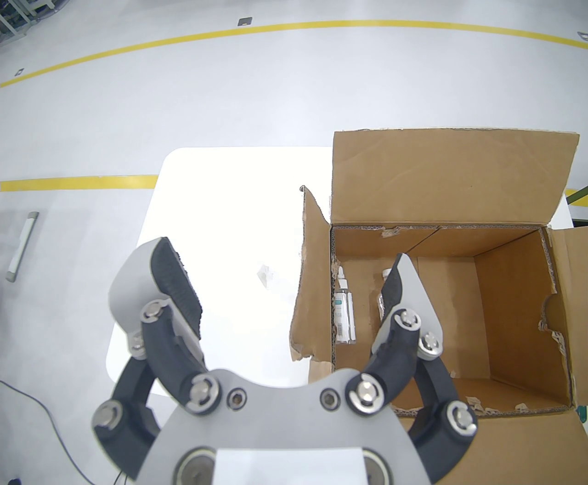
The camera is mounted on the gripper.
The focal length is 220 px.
[request] I'd like the distance from the camera to pixel x=62, y=327.
[reply] Roughly 111 cm from the viewpoint.
[request] Please report the distance between the lens and pixel x=280, y=25.
[reply] That's 166 cm.
[request] How far into the scene is pixel x=234, y=65, counting from the camera?
[reply] Depth: 157 cm.
[request] What's nearer the camera in this picture, pixel x=476, y=22 or pixel x=141, y=220?
[reply] Pixel x=141, y=220 is the nearer one.
[request] Tell me the distance from the camera to pixel x=227, y=287.
[reply] 47 cm from the camera.
[request] how far is pixel x=141, y=220 from pixel x=227, y=287 in real life
[reply] That's roughly 110 cm.
[request] How far is pixel x=280, y=25 to pixel x=62, y=327?
[reply] Around 257 cm.
